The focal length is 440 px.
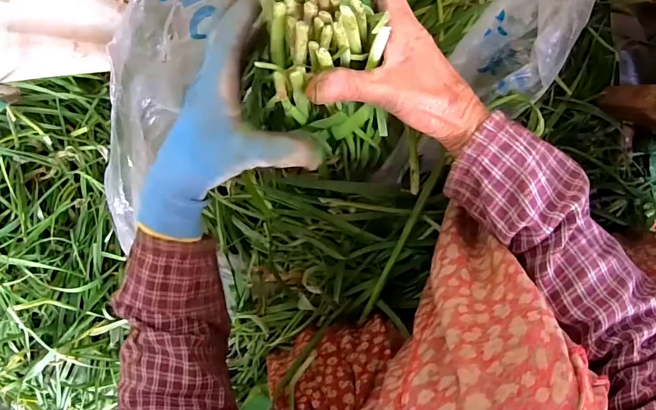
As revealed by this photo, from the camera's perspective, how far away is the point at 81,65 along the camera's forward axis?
465 mm

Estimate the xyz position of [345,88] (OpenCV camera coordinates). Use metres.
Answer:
(0.011, -0.069, 0.252)

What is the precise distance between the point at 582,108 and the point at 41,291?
0.744 m

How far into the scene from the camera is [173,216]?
30.2 centimetres

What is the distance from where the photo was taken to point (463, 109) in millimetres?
270

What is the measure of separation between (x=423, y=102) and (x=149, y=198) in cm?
20.2

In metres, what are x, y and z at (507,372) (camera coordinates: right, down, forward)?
(0.085, 0.081, 0.184)

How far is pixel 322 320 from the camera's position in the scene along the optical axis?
485 millimetres

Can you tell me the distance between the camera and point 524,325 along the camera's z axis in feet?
0.682

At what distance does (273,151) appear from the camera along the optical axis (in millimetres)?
263

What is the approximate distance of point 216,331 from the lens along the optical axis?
1.159 feet

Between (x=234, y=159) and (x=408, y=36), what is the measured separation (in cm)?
13.9

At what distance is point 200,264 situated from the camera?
324mm

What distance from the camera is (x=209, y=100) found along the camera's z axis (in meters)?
0.273

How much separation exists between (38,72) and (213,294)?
0.327 meters

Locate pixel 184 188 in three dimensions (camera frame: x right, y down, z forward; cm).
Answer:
(-10.1, -1.1, 29.5)
